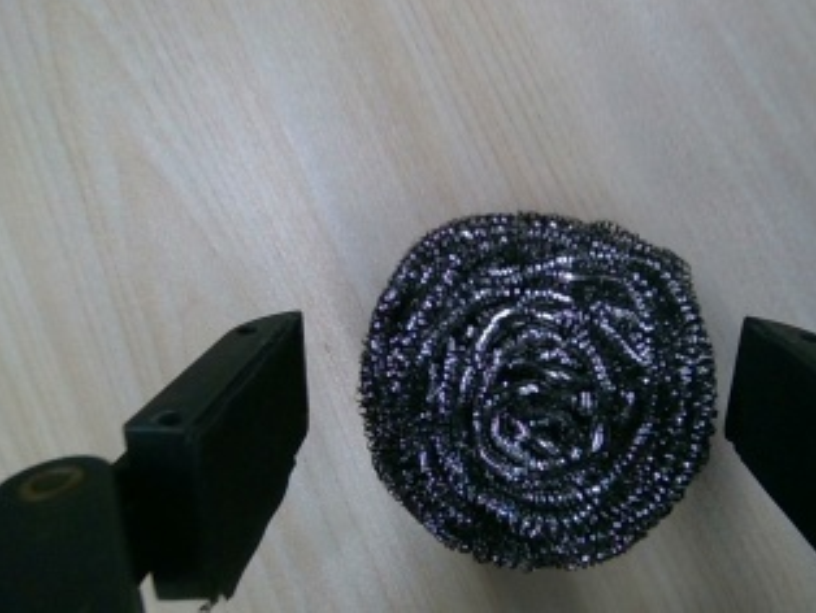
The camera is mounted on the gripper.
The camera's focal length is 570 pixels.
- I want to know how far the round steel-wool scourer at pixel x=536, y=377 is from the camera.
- It's roughly 8 centimetres from the lens.
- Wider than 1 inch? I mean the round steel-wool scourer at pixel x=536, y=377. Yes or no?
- yes
